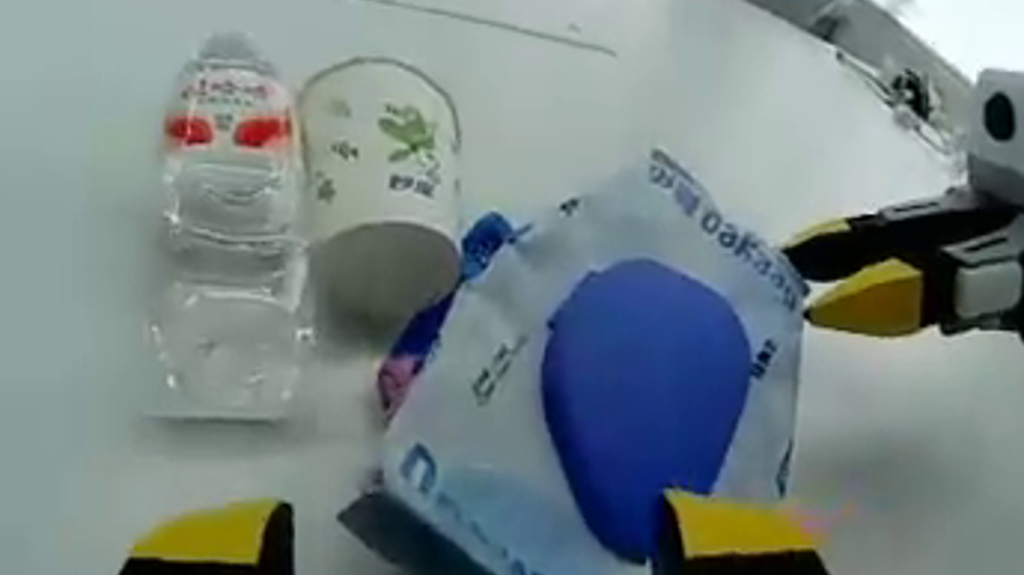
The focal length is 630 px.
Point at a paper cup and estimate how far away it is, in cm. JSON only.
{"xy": [382, 186], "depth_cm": 20.4}
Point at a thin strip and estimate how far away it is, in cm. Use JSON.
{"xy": [459, 16], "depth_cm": 50.0}
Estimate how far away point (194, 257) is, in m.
0.17
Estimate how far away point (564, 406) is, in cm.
16.3
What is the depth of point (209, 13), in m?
0.36
